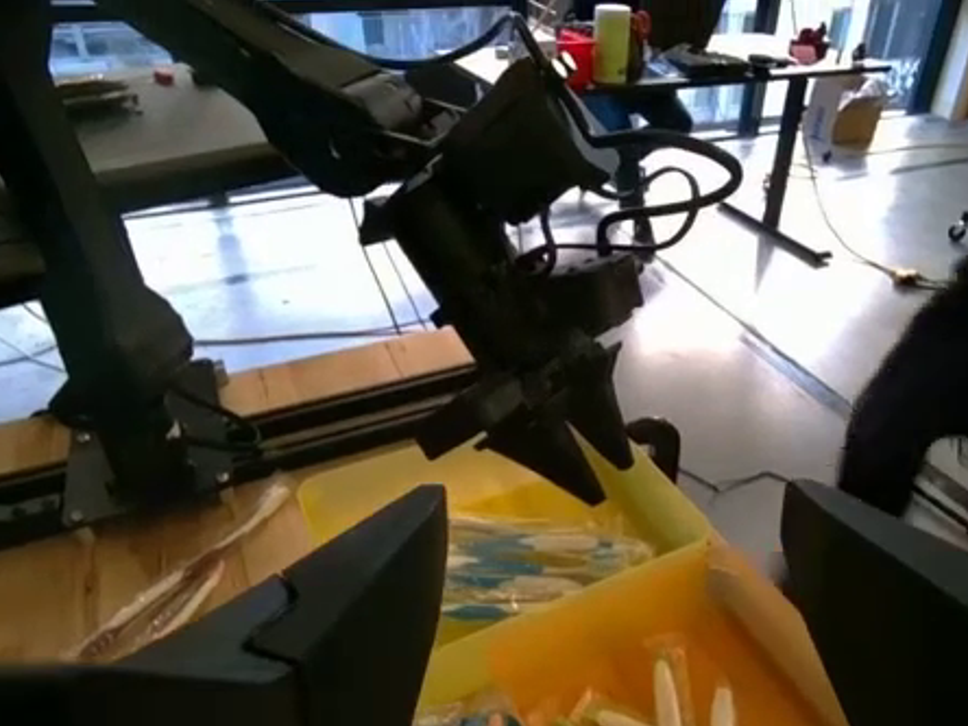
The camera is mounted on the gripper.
Q: In the wrist camera image, what side-to-side and up-down translation aligns the tool tip with the toothbrush at (724,709)? Use inches. Reply in plain English.
A: For the TCP to aim directly at the toothbrush at (724,709), the required in-plane correction is 3.5 inches right and 11.0 inches down.
Q: Depth to the toothbrush at (724,709), please. Use inches. Reply in plain English.
A: Measured from the camera, the toothbrush at (724,709) is 16.8 inches away.
